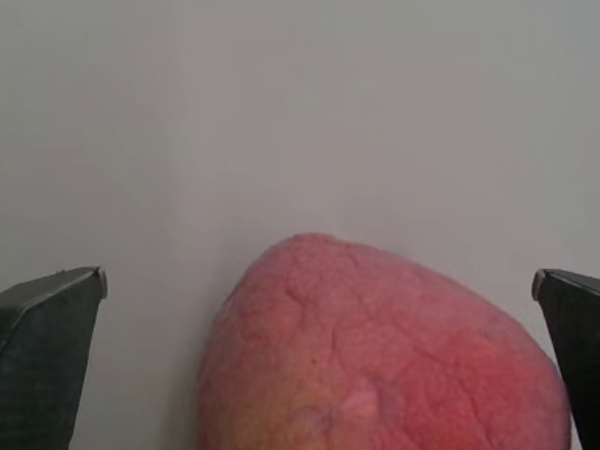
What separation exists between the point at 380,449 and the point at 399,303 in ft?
0.07

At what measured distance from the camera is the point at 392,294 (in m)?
0.09

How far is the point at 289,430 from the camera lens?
0.07 metres

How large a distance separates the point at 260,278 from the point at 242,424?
0.073 feet

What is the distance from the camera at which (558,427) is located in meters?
0.08

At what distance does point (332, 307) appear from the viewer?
0.09 metres

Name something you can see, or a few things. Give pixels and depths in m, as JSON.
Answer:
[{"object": "peach", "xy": [382, 424], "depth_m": 0.074}]

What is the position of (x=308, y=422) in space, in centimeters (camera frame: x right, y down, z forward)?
(0.1, 2.4, 7.4)

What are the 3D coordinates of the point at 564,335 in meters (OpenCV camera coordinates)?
(0.039, 0.016, 0.092)

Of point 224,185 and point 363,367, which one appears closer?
point 363,367

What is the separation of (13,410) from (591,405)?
0.07 metres

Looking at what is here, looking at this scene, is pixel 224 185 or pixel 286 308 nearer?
pixel 286 308

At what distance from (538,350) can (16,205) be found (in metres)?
0.11

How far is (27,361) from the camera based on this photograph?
6.9 centimetres

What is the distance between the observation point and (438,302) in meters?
0.09

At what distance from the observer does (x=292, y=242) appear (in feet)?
0.32

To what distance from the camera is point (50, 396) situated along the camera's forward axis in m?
0.07
